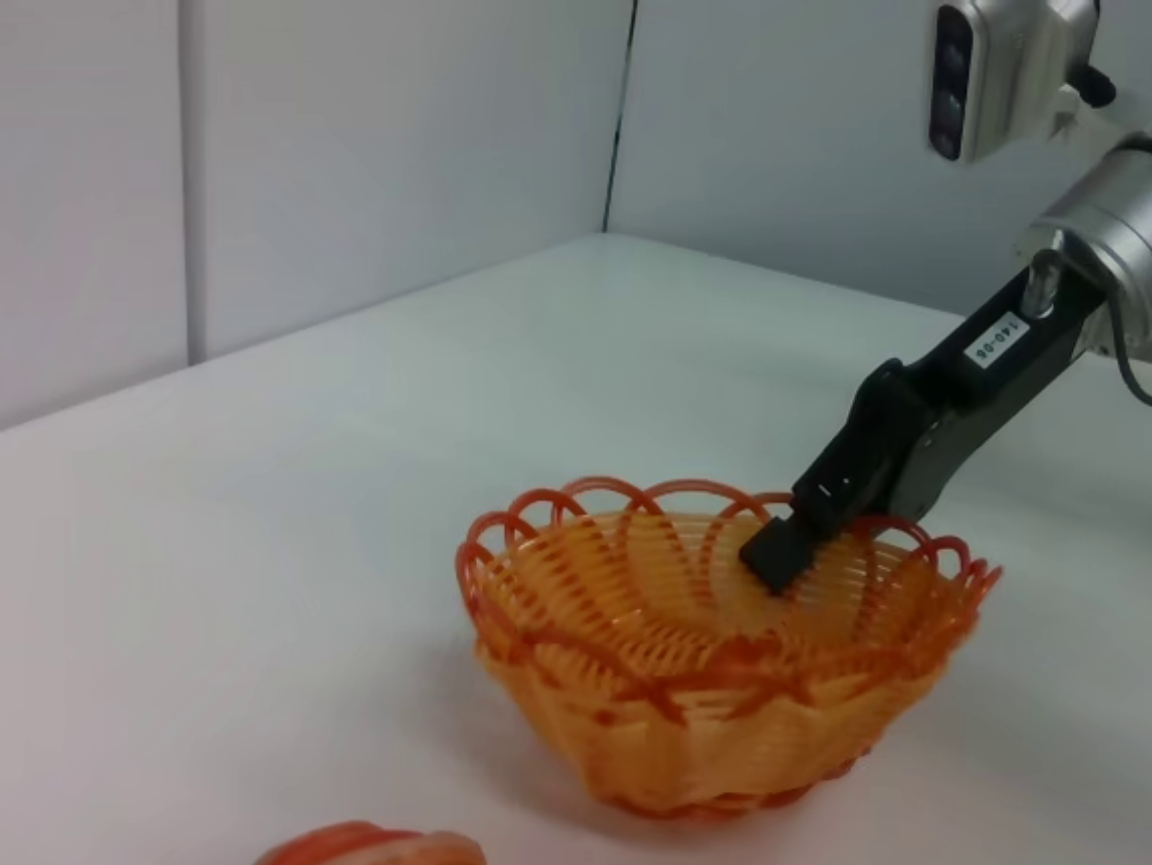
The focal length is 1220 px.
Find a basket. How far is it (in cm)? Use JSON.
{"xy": [698, 695], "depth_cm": 27.4}
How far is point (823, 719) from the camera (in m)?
0.281
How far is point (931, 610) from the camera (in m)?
0.346
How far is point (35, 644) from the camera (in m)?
0.340
